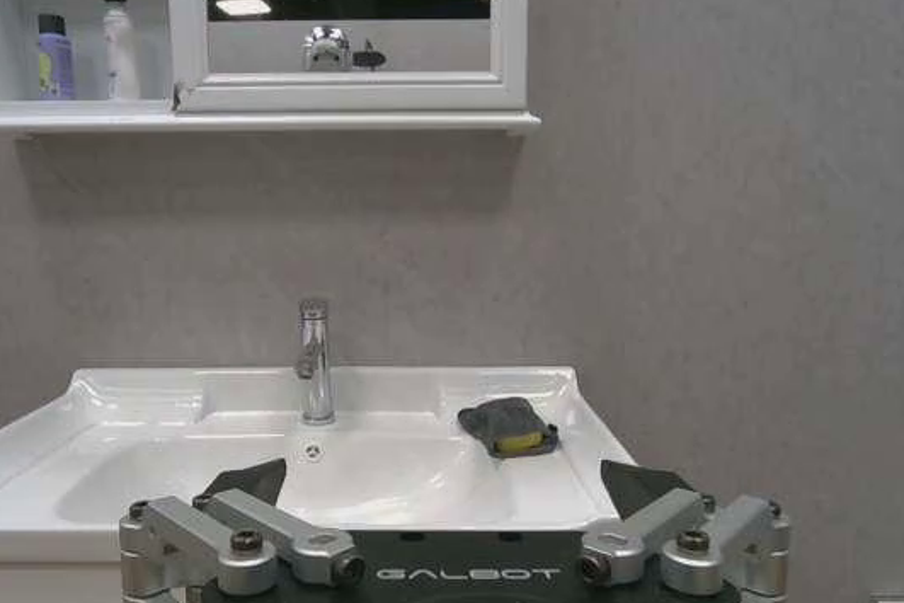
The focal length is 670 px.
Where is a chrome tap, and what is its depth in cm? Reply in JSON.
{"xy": [312, 367], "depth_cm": 90.7}
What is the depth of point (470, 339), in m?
1.079
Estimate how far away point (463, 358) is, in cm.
108.5
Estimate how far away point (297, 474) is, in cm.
97.5
